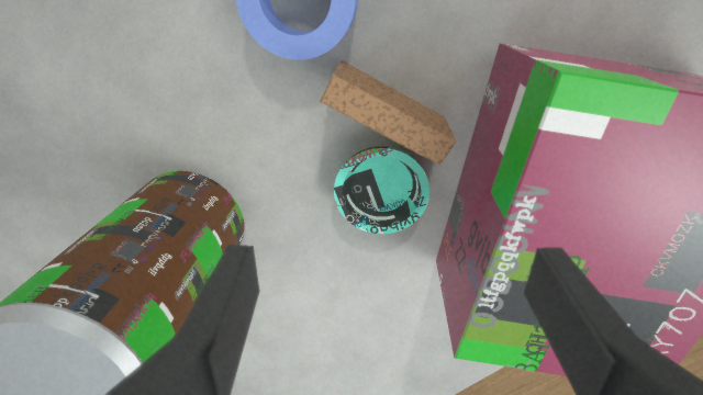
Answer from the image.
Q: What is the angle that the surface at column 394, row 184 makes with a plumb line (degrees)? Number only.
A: 90
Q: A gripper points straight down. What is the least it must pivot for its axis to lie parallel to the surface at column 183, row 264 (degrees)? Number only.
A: 0
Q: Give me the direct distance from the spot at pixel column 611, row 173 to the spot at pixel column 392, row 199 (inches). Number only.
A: 4.5
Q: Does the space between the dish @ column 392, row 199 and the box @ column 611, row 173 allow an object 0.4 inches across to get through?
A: Yes.
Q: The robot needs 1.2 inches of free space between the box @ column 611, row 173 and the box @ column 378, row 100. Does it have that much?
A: No.
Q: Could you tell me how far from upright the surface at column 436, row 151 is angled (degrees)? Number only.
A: 90
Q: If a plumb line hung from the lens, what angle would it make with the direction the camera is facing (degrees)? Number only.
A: 27
